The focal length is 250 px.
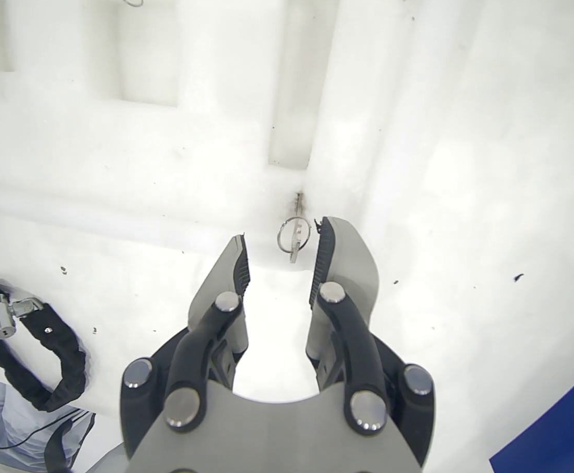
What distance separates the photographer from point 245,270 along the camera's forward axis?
0.113 meters

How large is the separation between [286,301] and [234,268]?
0.409ft

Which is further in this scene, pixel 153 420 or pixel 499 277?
pixel 499 277

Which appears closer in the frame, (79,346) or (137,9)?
(137,9)

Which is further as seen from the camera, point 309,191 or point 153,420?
point 309,191

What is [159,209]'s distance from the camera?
7.43 inches

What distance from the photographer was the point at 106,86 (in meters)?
0.150

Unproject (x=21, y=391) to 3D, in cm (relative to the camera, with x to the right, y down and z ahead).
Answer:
(-38.9, 22.8, 31.5)

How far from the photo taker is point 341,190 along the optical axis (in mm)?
169

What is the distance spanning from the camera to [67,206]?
197mm

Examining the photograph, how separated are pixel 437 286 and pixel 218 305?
0.182 m

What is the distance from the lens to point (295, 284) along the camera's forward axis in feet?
0.685

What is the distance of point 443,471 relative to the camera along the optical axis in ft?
1.076

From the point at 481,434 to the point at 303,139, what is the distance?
40.5 cm

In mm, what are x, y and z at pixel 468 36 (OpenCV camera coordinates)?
(97, -107, 121)

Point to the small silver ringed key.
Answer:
(293, 238)

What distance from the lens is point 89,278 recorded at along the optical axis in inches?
9.07

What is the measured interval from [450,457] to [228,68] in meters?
0.508
